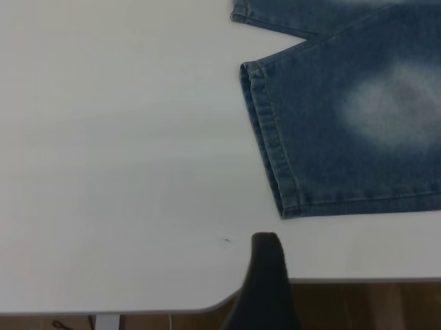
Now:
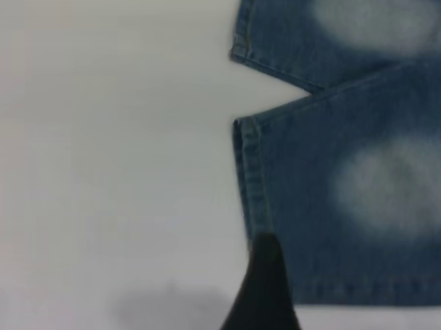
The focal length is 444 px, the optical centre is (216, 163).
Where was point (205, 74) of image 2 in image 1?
[212, 33]
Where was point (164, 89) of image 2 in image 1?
[176, 47]
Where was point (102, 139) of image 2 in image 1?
[123, 90]
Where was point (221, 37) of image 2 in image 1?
[224, 3]
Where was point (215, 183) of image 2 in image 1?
[227, 120]
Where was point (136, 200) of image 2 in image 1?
[156, 138]
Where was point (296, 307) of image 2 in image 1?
[312, 214]
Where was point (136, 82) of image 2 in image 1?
[151, 43]
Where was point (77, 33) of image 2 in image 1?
[97, 9]
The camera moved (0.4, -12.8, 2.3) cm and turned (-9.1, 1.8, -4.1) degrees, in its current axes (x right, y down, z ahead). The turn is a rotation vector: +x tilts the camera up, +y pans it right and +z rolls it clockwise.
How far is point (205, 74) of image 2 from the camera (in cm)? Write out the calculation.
In image 1: (212, 33)
Lens distortion: small
With the camera's turn undone = (212, 33) rotated by (9.1, -1.8, 4.1) degrees = (210, -49)
Disparity in y = -49 - 74 = -123 px
Pixels from centre = -49 - 163 = -212 px
Depth = (focal length × move down - pixels from centre × move ahead) / disparity = (444 × (-12.8) - (-212) × 2.3) / (-123) = (-5683.2 - (-487.6)) / (-123) = -5195.6 / (-123) = 42.2 cm
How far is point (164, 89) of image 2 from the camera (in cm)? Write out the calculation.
In image 1: (176, 47)
Lens distortion: small
With the camera's turn undone = (176, 47) rotated by (9.1, -1.8, 4.1) degrees = (171, -36)
Disparity in y = -36 - 89 = -125 px
Pixels from centre = -36 - 163 = -199 px
Depth = (focal length × move down - pixels from centre × move ahead) / disparity = (444 × (-12.8) - (-199) × 2.3) / (-125) = (-5683.2 - (-457.7)) / (-125) = -5225.5 / (-125) = 41.8 cm
